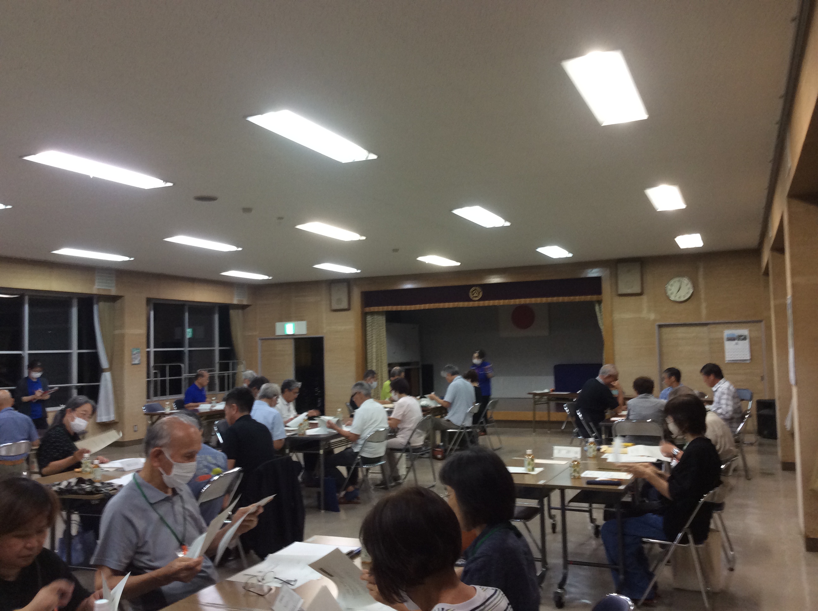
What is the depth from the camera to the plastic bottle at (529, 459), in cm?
473.9
